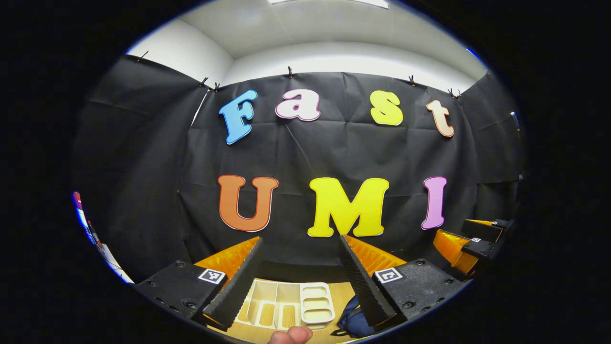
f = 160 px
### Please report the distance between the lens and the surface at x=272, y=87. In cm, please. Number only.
70.9

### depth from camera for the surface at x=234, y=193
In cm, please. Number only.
60.7

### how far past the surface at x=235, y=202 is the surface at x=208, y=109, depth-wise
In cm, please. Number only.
9.1

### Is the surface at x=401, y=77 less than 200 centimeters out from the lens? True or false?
True

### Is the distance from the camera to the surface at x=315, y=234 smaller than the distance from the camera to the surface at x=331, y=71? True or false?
True

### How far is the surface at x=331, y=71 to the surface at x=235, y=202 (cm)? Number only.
100.1

